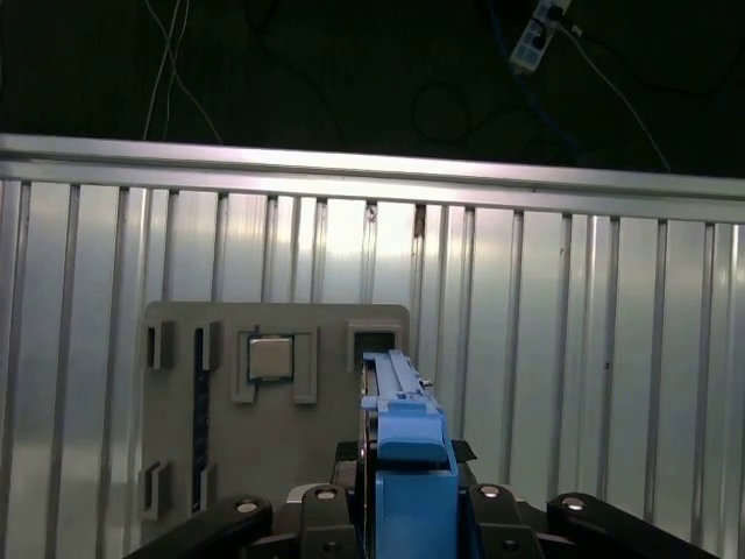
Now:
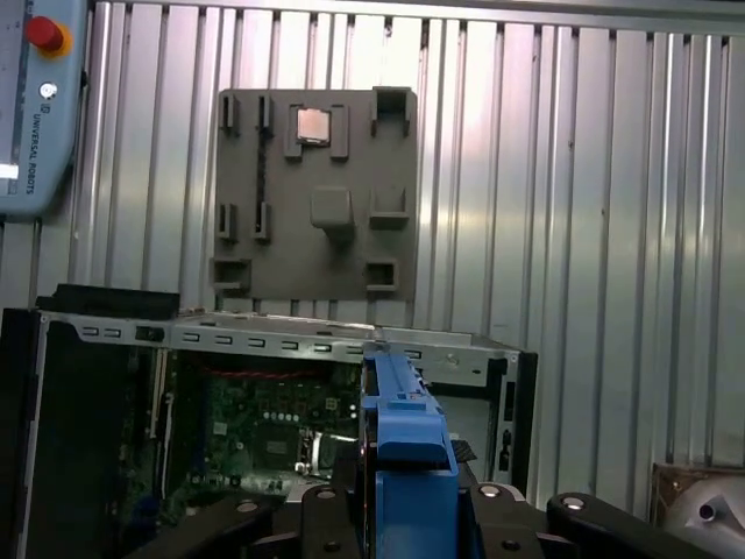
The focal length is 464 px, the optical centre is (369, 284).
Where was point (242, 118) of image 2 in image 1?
[177, 344]
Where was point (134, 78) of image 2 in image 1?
[34, 282]
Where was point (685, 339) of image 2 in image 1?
out of view
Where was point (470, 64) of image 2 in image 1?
[479, 264]
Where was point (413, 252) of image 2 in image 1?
hidden
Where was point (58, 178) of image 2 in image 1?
out of view
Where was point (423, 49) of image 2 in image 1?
[417, 240]
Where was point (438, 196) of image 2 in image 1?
hidden
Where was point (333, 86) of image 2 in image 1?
[298, 297]
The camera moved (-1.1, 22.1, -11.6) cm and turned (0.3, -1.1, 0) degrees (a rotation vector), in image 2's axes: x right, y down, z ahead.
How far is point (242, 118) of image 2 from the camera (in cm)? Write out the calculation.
Match in image 1: (177, 344)
Lens distortion: small
Without the rotation = (177, 344) rotated by (-0.3, 1.1, 0) degrees = (187, 346)
Shift in y = 346 - 118 = 228 px
Pixels from centre = 346 - 284 = 62 px
Depth = (focal length × move down - pixels from centre × move ahead) / shift = (464 × 22.1 - 62 × (-11.6)) / 228 = (10254.4 - (-719.2)) / 228 = 10973.6 / 228 = 48.1 cm
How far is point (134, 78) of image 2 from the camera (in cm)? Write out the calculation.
Match in image 1: (34, 282)
Lens distortion: small
Without the rotation = (34, 282) rotated by (-0.3, 1.1, 0) degrees = (47, 284)
Shift in y = 284 - 78 = 206 px
Pixels from centre = 284 - 284 = 0 px
Depth = (focal length × move down - pixels from centre × move ahead) / shift = (464 × 22.1 - 0 × (-11.6)) / 206 = (10254.4 - 0) / 206 = 10254.4 / 206 = 49.8 cm
